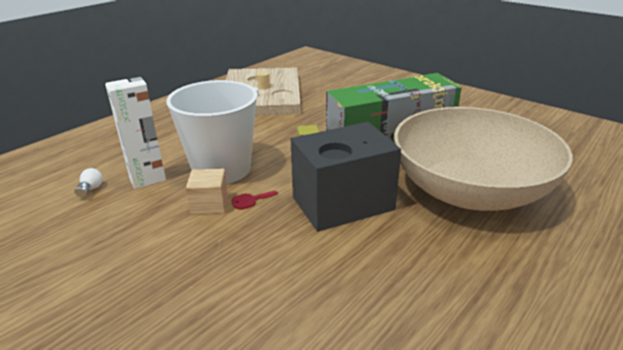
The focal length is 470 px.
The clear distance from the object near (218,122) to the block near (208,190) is 15 millimeters.
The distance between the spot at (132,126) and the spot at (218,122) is 85 millimeters.
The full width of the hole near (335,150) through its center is 30 millimeters.
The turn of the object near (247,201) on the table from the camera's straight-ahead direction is 65 deg.
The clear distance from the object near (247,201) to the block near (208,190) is 5 millimeters.
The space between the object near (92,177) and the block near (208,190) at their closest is 100 millimeters.
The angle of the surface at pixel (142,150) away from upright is 0 deg.
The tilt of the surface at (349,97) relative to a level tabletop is 0 deg.
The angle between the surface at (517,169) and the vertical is 53 deg.
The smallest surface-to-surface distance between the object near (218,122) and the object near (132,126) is 15 millimeters.
